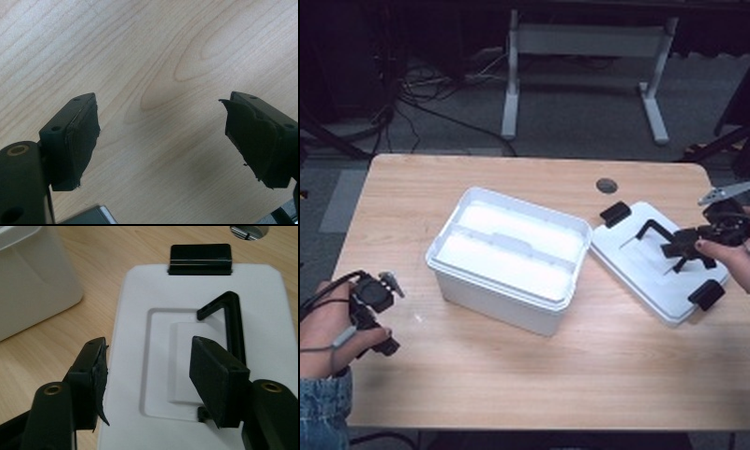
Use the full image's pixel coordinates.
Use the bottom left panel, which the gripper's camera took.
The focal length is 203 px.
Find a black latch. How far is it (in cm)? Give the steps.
Pixel: (200, 258)
Opposite edges: (170, 259), (232, 259)
Size in pixels = 232 - 170 = 62 px
Real size: about 6.7 cm
Distance from the camera = focal length * real size / size in pixels = 203 * 6.7 / 62 = 21.9 cm
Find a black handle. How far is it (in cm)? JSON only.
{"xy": [226, 321], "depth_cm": 16.8}
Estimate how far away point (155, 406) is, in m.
0.190
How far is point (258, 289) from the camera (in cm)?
21.6
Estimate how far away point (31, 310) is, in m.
0.235
